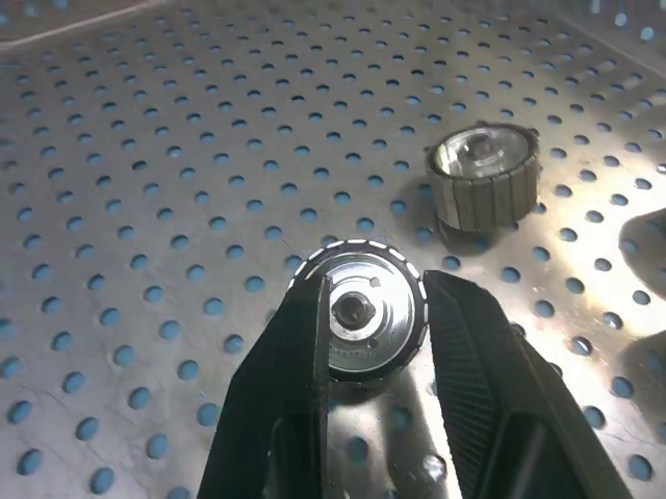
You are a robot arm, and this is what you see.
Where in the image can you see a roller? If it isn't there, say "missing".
column 368, row 317

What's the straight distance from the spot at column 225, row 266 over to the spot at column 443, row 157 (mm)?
92 millimeters.

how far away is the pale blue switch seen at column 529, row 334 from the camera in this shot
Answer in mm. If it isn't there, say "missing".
missing

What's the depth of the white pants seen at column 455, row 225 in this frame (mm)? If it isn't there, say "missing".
missing

